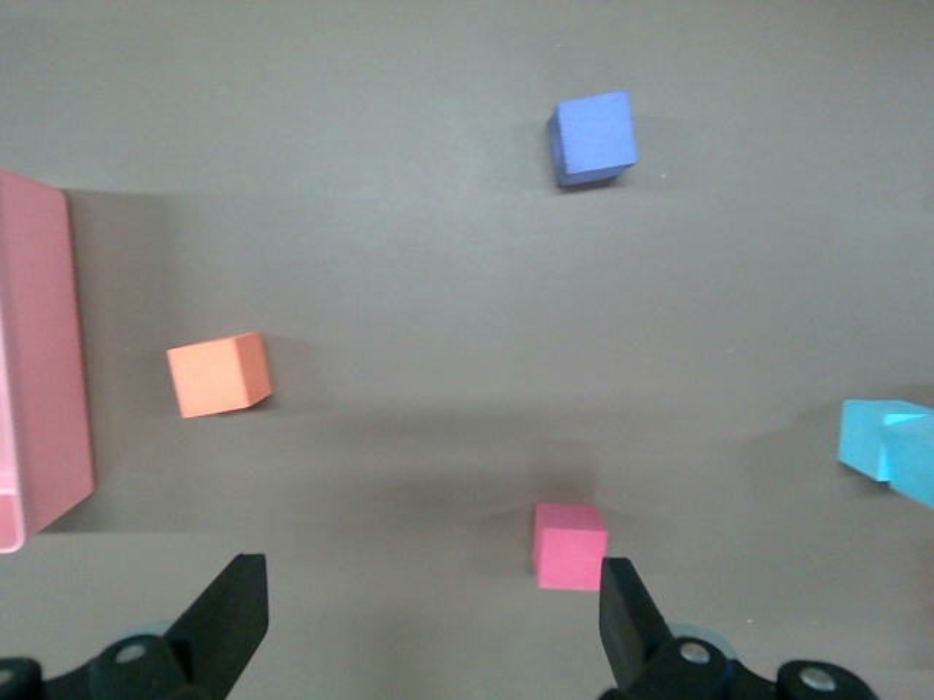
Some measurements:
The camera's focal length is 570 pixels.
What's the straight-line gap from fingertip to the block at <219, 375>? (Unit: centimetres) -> It's 39.0 cm.
